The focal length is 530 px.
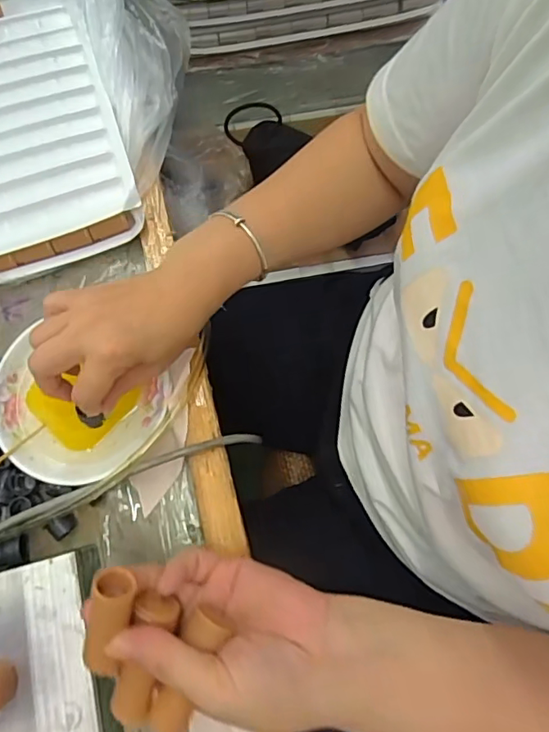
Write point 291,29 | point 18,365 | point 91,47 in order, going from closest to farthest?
point 18,365
point 91,47
point 291,29

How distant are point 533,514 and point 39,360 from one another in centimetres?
28.4

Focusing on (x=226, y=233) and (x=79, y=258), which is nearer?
(x=226, y=233)

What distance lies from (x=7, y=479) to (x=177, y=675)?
0.202 meters

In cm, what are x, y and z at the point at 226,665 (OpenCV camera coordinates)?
(-2.6, 14.0, 28.6)

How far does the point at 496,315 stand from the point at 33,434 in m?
0.332

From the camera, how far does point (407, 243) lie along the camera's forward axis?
28.9 cm

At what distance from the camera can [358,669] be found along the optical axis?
0.297 m

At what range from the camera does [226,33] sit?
0.739 meters

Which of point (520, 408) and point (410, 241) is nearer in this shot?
point (520, 408)

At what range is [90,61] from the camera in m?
0.481

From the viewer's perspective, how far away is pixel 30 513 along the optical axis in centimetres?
38.5

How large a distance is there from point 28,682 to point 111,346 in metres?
0.209

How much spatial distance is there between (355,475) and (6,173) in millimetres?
401

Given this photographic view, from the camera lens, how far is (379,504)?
1.432 ft

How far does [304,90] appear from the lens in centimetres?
90.8

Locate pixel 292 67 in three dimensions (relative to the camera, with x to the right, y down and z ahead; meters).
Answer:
(0.029, -0.495, 0.812)

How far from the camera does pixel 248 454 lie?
64.4cm

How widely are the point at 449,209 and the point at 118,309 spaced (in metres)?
0.210

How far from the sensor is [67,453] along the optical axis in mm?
408

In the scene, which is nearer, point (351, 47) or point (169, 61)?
point (169, 61)

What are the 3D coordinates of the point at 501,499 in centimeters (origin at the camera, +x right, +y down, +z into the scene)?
(9.6, 5.4, 25.5)

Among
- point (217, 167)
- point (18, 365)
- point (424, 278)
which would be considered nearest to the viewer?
point (424, 278)
